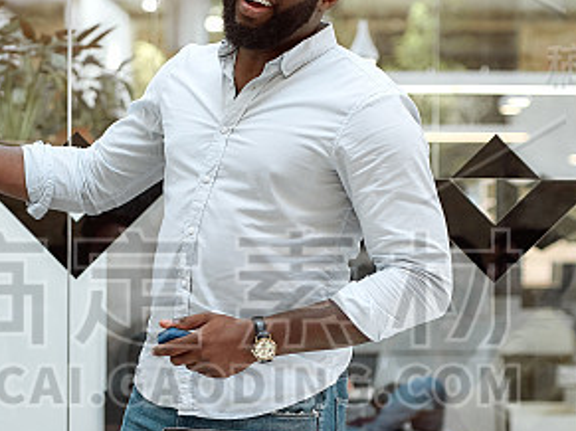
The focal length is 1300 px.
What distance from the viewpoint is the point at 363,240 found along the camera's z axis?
2.53 m

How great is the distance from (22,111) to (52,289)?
1.66 feet

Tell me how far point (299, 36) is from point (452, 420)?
1790mm

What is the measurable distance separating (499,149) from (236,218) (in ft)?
5.78

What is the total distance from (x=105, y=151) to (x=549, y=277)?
181cm

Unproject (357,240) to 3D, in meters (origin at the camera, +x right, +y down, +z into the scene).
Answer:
(0.13, 0.05, 2.47)

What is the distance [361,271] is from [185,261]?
148cm

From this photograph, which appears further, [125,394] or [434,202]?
[125,394]

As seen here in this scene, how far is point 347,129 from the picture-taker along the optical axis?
236cm

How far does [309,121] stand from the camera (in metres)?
2.38

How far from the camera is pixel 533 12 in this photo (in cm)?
412

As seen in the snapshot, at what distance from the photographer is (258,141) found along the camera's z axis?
2377 millimetres

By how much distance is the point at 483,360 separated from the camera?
3.93 meters

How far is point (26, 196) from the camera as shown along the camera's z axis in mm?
2596

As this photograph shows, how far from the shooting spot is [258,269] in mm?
2339

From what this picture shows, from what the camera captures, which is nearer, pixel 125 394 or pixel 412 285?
pixel 412 285

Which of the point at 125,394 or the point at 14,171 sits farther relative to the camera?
the point at 125,394

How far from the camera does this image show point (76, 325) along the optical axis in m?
3.55

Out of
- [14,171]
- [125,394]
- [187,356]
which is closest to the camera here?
[187,356]

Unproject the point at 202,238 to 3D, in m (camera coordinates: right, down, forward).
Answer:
(-0.16, 0.04, 2.37)

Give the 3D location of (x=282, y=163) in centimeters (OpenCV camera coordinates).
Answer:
(-1, -9, 236)

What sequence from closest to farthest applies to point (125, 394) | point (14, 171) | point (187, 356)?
point (187, 356), point (14, 171), point (125, 394)

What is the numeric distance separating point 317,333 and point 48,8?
1.91 meters
